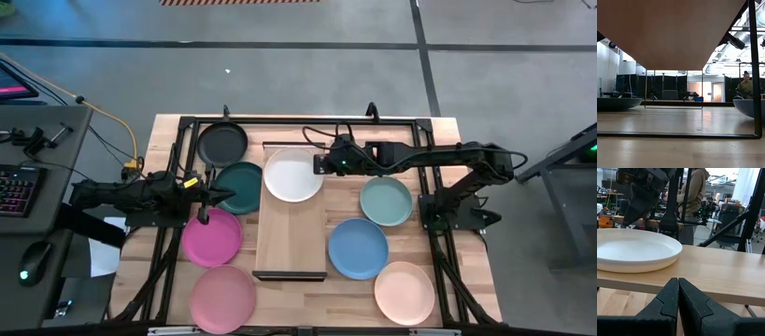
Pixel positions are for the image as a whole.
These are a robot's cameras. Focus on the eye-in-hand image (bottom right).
Input: If the end effector travels 10 cm straight along where it's pointed, does it stop short of the white plate located at (625, 248)?
Output: yes
Input: Sideways distance, fingertips to the white plate located at (625, 248)?
Output: 8.7 cm to the left.
